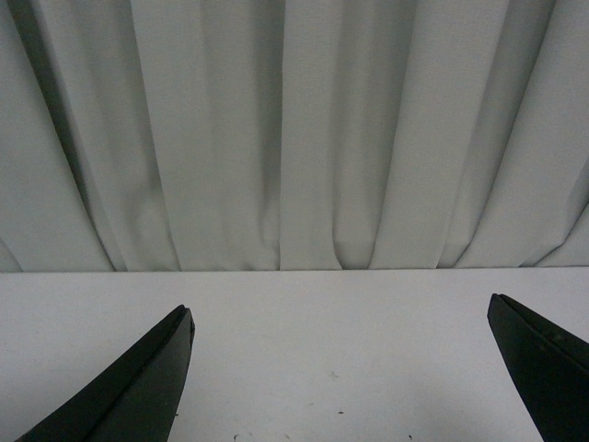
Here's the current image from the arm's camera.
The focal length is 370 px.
**Question:** what depth is the spot at x=543, y=87 at
[centimeters] Use a full sentence.
**Answer:** The distance between the lens and the spot at x=543, y=87 is 36.3 centimeters.

**Question:** Which would the camera see as farther away: the spot at x=526, y=213 or the spot at x=196, y=268? Use a full sentence.
**Answer:** For the spot at x=526, y=213 versus the spot at x=196, y=268, the deeper object is the spot at x=196, y=268.

**Question:** How far into the scene is the spot at x=186, y=36, counting from the camera? [centimeters] Use a full sentence.
**Answer:** Relative to the camera, the spot at x=186, y=36 sits at a depth of 34.2 centimeters.

**Question:** is the spot at x=490, y=271 closer than 100 centimeters to the camera
**Answer:** Yes

